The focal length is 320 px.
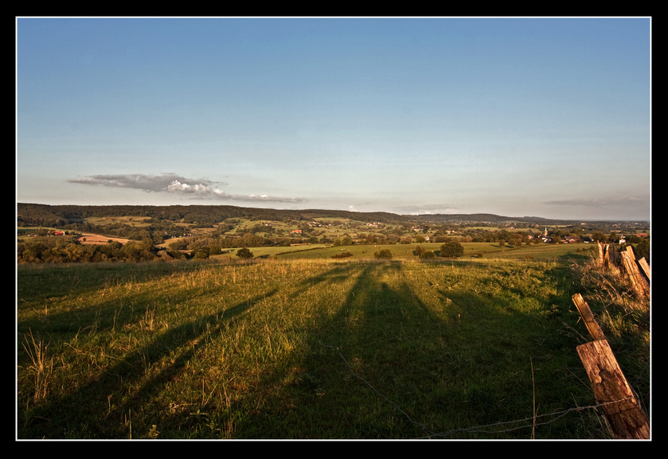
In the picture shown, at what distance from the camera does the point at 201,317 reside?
30.2ft

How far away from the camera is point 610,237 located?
19.6 m

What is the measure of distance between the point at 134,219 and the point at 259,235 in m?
21.6

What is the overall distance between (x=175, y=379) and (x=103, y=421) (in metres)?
1.23

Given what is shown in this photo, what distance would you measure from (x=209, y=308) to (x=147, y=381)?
5207 millimetres

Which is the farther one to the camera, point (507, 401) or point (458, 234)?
point (458, 234)

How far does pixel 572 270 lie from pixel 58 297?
2241cm

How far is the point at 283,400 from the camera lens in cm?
484

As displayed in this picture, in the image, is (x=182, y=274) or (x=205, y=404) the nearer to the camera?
(x=205, y=404)

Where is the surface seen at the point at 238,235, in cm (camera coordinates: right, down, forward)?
(-1680, 115, 5667)

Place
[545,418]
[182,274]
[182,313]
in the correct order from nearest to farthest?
1. [545,418]
2. [182,313]
3. [182,274]

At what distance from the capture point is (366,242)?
5595 centimetres

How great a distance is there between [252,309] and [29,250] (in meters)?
31.0

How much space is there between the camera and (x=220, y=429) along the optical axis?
13.5 ft

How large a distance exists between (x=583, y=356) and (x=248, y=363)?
513cm

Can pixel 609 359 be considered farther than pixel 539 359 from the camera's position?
No

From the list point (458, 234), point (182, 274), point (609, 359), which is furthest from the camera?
point (458, 234)

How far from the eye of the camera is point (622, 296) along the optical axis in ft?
29.3

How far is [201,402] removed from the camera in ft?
15.3

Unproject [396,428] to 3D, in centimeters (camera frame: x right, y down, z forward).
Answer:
(81, 259, 419)

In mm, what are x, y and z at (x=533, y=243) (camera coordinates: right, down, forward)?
(27853, 1913, 44942)

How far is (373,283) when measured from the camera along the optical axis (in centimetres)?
1553

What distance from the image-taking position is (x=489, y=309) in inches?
404
